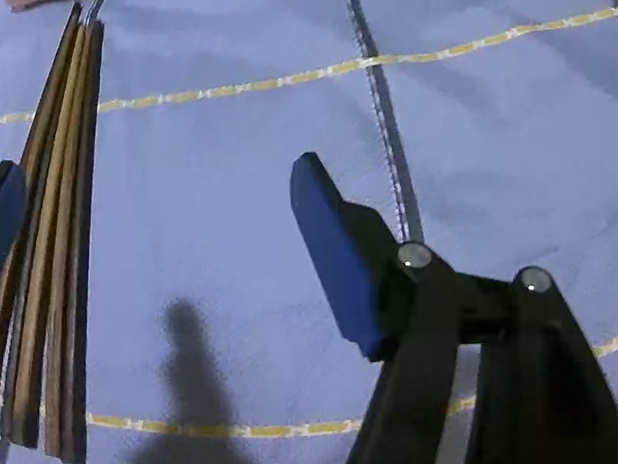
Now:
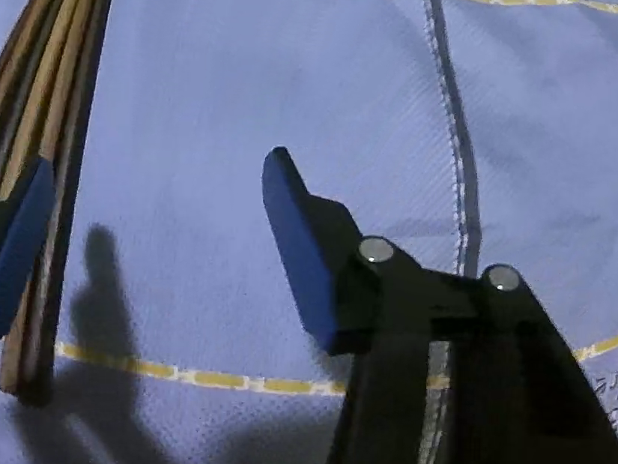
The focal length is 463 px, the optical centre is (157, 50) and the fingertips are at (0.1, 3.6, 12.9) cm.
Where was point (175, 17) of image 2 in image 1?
[150, 136]
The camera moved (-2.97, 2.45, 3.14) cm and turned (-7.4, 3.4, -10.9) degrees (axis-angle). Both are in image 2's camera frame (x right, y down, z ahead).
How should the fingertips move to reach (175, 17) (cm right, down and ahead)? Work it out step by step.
In image 1: (150, 136)
Lens distortion: small
Corrected for the turn = (150, 136) rotated by (7.4, -3.4, 10.9) degrees = (113, 70)
Disparity in x = 113 - 175 = -62 px
Pixels from centre = 113 - 157 = -44 px
Depth = (focal length · move right - pixels from centre · move ahead) / disparity = (463 · (-2.97) - (-44) · 3.14) / (-62) = (-1375.11 - (-138.16)) / (-62) = -1236.95 / (-62) = 20.0 cm
Right of the camera = (x - centre x) · depth / focal length = (175 - 157) · 20.0 / 463 = 0.8 cm
Down from the camera = (y - centre y) · depth / focal length = (17 - 50) · 20.0 / 463 = -1.4 cm
Offset = (right, down, depth) - fingertips = (0.8, -1.4, 20.0) - (0.1, 3.6, 12.9) = (0.7, -5.0, 7.1) cm
Between the fingers? no
